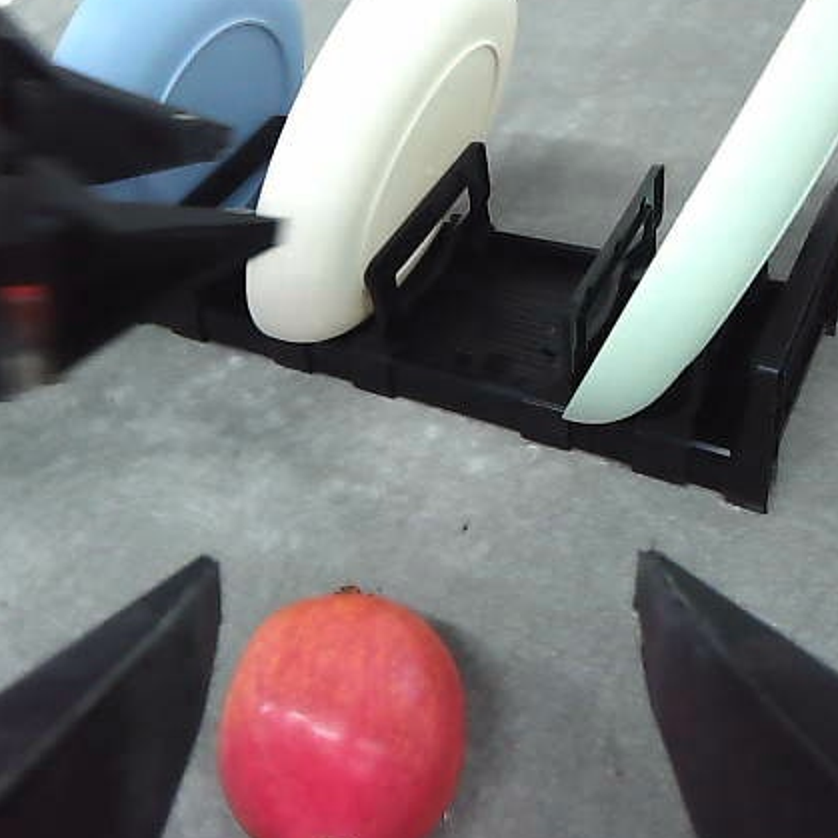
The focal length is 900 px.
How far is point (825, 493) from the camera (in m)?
0.354
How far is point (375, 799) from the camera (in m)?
0.254
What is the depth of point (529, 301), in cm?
45.7
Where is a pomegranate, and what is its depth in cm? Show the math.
Position in the image: (343, 719)
Endpoints: (223, 719), (467, 719)
Apparent size = 467 − 223 = 244 px
Actual size ≈ 7.4 cm
Depth = focal length × actual size / apparent size = 900 × 7.4 / 244 = 27.3 cm
